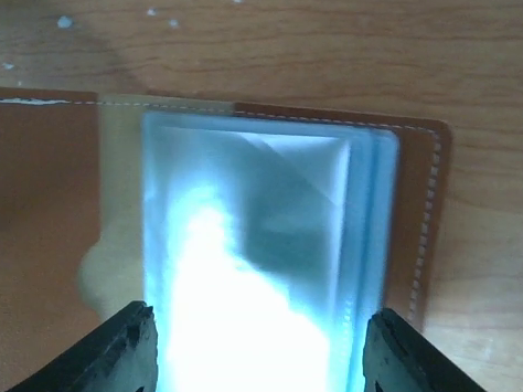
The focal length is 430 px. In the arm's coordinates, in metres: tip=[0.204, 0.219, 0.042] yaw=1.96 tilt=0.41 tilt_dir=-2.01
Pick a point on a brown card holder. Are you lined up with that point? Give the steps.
Brown card holder: at (14, 172)
Going straight down, the gripper lands at: (295, 272)
Offset right in the image: about -0.098 m
Offset up in the image: about 0.025 m
Image right, in the arm's axes = (cos(yaw), sin(yaw)) = (cos(1.96), sin(1.96)) = (-0.379, 0.925)
Image up, in the arm's axes = (-sin(yaw), cos(yaw)) = (-0.925, -0.379)
Move = offset right * image right + offset up * image up = -0.098 * (-0.379, 0.925) + 0.025 * (-0.925, -0.379) = (0.014, -0.100) m
Goal = tip + move = (0.204, 0.219) + (0.014, -0.100) = (0.218, 0.119) m
Distance to move = sqrt(0.014^2 + (-0.100)^2) = 0.101 m
Lined up (within 0.02 m)? 0.101 >= 0.02, so no
